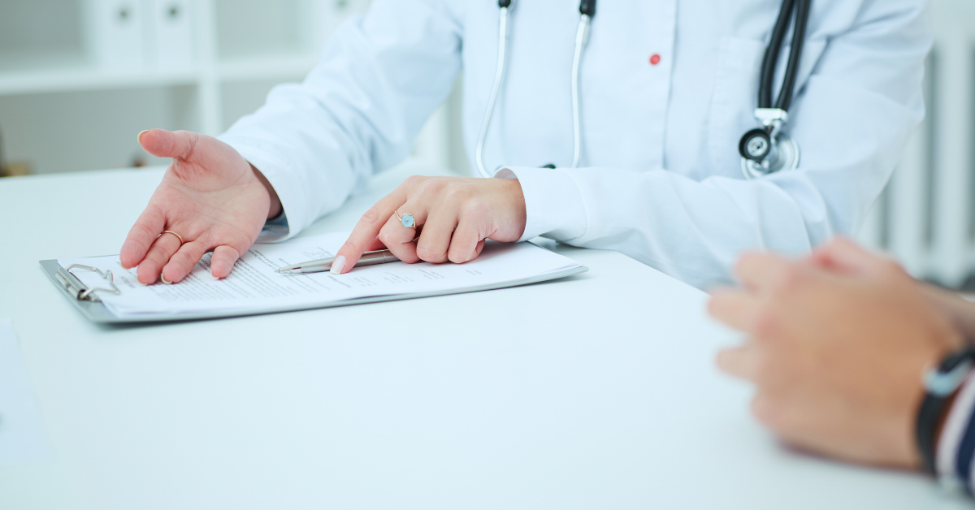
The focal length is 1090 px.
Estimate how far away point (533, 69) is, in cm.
94.2
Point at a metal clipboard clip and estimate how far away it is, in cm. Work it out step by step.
Pixel: (81, 287)
Opposite edges: (55, 276), (121, 291)
Size in the image = sqrt((121 - 55)^2 + (291 - 276)^2) = 68 px
Actual size: about 3.7 cm
Distance from the camera = focal length * actual size / size in the image = 1090 * 3.7 / 68 = 59.3 cm
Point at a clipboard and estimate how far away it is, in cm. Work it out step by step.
Pixel: (102, 314)
Opposite edges: (67, 299), (586, 267)
Size in the image = sqrt((586 - 67)^2 + (299 - 267)^2) = 520 px
Actual size: about 28.4 cm
Distance from the camera = focal length * actual size / size in the image = 1090 * 28.4 / 520 = 59.5 cm
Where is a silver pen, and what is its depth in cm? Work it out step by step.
Pixel: (327, 262)
Opposite edges: (278, 270), (395, 256)
Size in the image = sqrt((395 - 278)^2 + (270 - 256)^2) = 118 px
Actual size: about 7.1 cm
Distance from the camera = focal length * actual size / size in the image = 1090 * 7.1 / 118 = 65.6 cm
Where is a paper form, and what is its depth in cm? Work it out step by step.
Pixel: (311, 287)
Opposite edges: (62, 265), (576, 265)
Size in the image = 576 - 62 = 514 px
Actual size: about 30.1 cm
Distance from the camera = focal length * actual size / size in the image = 1090 * 30.1 / 514 = 63.8 cm
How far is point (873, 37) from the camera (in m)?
0.817
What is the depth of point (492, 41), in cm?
95.7
